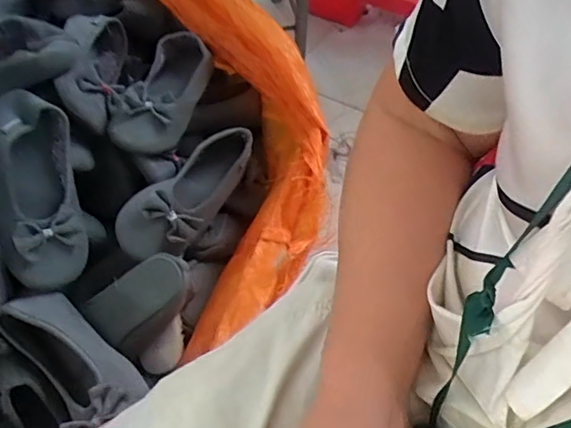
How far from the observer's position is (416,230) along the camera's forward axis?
12.89 inches

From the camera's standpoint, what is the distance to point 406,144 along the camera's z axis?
335mm

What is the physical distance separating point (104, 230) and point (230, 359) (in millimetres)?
437

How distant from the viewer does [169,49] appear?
0.821m

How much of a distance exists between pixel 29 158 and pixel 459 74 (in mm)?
560

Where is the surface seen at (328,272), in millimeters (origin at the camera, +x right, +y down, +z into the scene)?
(33, 44, 396)

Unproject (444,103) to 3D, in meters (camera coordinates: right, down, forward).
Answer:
(0.092, -0.063, 0.299)

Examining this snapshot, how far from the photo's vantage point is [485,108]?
29.2 cm

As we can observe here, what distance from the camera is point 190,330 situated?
2.197 feet

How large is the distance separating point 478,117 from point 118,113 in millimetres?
556

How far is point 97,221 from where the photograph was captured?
72.7cm

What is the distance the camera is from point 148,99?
0.728 meters

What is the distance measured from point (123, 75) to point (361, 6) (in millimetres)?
712

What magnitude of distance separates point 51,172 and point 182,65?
27.7 cm

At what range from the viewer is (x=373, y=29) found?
133.6 centimetres

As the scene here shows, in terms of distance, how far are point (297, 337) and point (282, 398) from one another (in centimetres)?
4.1

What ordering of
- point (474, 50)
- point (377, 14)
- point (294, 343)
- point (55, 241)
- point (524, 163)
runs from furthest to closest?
point (377, 14) → point (55, 241) → point (294, 343) → point (474, 50) → point (524, 163)

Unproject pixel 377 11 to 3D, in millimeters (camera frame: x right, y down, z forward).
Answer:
(233, -514, 1323)

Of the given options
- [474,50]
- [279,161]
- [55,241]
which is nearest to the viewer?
[474,50]

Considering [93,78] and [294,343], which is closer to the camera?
[294,343]

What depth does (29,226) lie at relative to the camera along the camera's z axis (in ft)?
1.952

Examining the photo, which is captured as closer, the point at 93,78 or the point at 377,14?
the point at 93,78

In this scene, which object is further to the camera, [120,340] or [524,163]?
[120,340]
